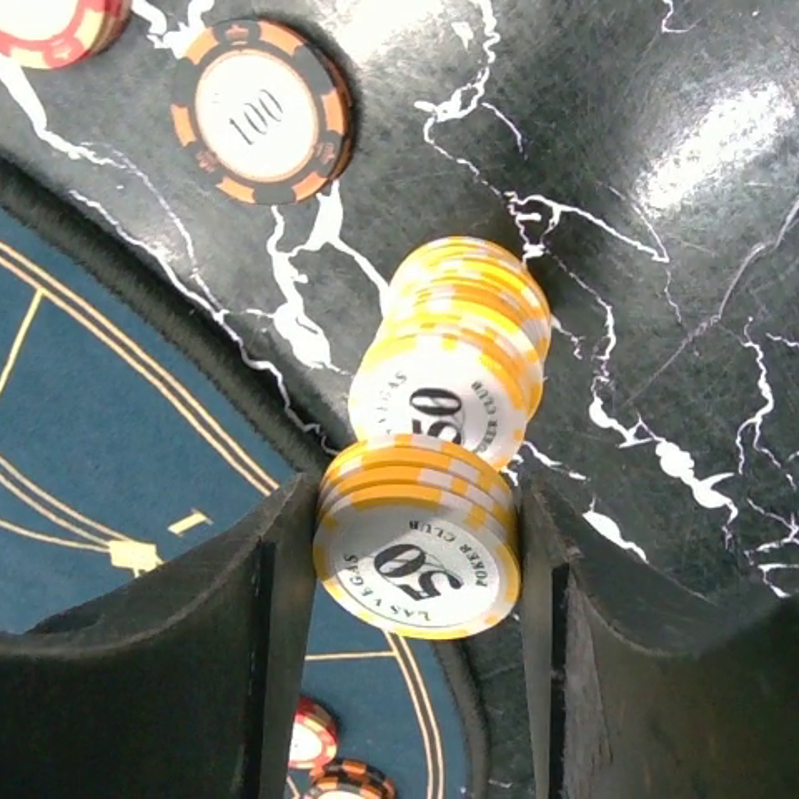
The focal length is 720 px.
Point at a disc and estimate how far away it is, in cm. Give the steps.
Location: (260, 99)
Edge pixels: (172, 112), (352, 112)
Size in pixels = 352 - 172 = 180 px
Actual size ≈ 4.2 cm
Depth = focal length * actual size / size in pixels = 720 * 4.2 / 180 = 16.8 cm
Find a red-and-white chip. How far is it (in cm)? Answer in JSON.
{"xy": [315, 724], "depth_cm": 28.2}
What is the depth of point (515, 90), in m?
0.158
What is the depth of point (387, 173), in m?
0.173
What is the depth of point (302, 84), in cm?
15.4
